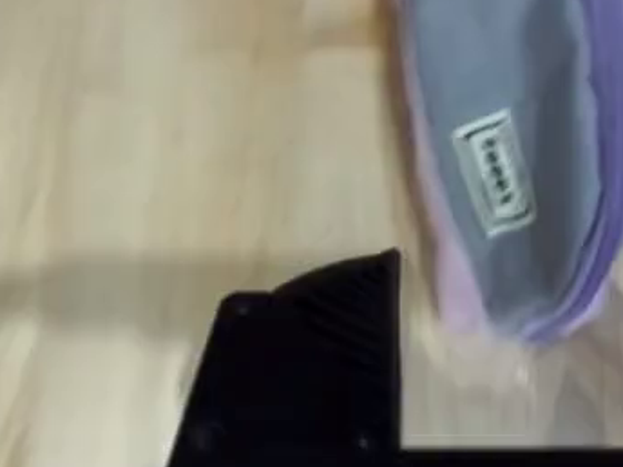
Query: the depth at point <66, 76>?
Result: About 27.0 cm
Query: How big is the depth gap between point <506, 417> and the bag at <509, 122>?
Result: About 5.1 cm
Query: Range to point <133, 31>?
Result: About 27.5 cm
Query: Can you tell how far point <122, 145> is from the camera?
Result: About 26.7 cm
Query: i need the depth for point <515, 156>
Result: About 20.6 cm
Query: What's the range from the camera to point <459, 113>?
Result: About 21.2 cm
